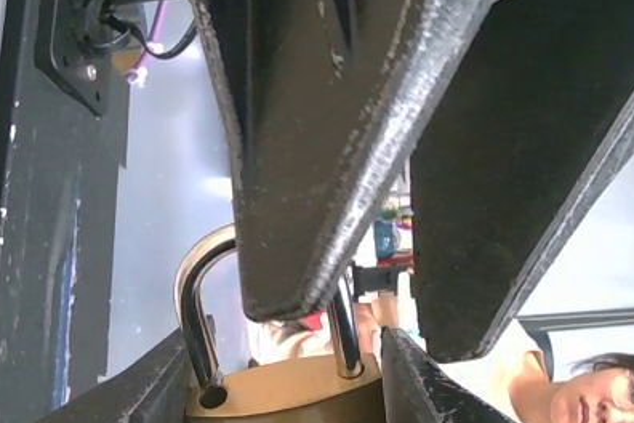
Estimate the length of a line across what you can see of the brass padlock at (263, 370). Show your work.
True span ≈ 3.5 cm
Opposite edges: (197, 378), (375, 359)
Apparent span = sqrt((375 - 197)^2 + (378 - 359)^2) = 179 px
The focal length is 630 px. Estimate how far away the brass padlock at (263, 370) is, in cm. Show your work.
Distance from the camera = focal length * true span / apparent span = 630 * 3.5 / 179 = 12.3 cm
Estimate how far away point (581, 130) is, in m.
0.11
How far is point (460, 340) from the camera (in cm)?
11.8
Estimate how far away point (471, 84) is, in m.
0.13
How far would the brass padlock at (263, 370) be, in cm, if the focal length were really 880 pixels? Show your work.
Distance from the camera = focal length * true span / apparent span = 880 * 3.5 / 179 = 17.2 cm
